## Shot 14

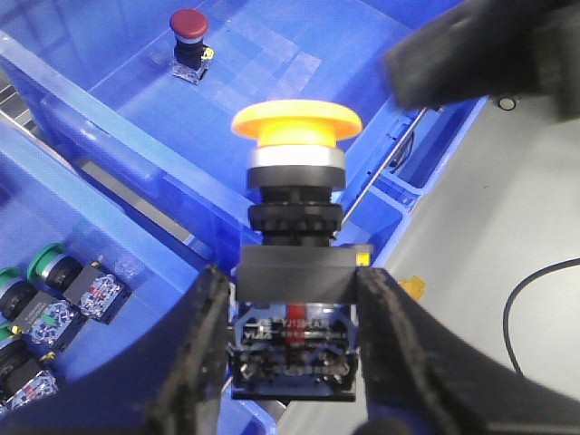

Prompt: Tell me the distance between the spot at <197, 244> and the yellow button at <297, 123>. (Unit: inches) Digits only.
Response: 12.2

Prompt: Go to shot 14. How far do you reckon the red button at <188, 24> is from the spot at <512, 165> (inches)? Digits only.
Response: 55.0

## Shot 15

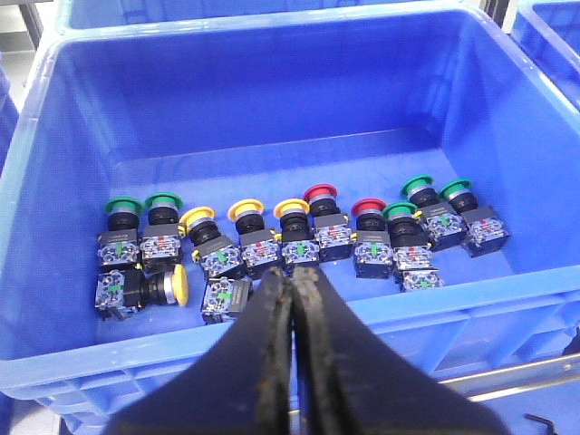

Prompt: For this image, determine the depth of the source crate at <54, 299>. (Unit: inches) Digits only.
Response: 12.5

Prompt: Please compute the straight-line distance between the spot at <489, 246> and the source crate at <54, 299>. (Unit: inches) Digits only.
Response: 15.2

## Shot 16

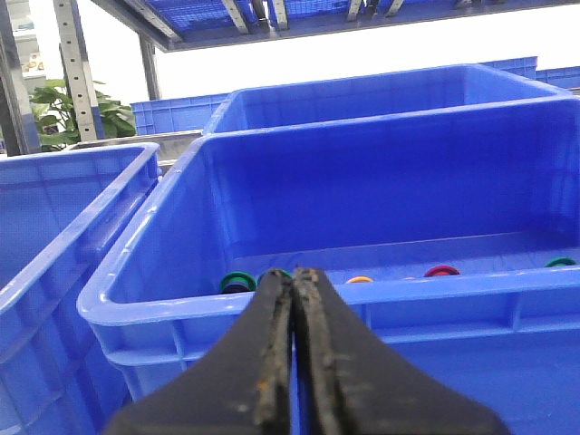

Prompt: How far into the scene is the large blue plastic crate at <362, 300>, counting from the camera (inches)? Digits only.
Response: 8.0

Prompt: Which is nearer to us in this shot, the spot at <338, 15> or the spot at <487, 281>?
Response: spot at <487, 281>

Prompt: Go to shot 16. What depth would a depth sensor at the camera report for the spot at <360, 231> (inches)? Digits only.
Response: 21.2

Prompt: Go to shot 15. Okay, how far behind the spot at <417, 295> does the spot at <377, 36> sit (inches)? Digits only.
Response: 8.3

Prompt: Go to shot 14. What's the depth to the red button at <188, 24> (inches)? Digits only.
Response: 17.6

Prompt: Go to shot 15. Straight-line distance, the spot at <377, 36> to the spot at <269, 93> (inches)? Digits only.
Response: 5.0

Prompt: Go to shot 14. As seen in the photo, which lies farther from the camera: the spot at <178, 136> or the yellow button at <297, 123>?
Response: spot at <178, 136>

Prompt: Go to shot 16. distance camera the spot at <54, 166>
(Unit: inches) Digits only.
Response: 19.6

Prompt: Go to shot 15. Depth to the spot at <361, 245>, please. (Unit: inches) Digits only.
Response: 17.0

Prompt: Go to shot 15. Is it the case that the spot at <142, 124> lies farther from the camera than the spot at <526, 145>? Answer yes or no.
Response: yes

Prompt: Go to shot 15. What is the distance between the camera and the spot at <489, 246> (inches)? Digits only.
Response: 17.6

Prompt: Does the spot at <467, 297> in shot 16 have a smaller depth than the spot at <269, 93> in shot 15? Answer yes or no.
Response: yes

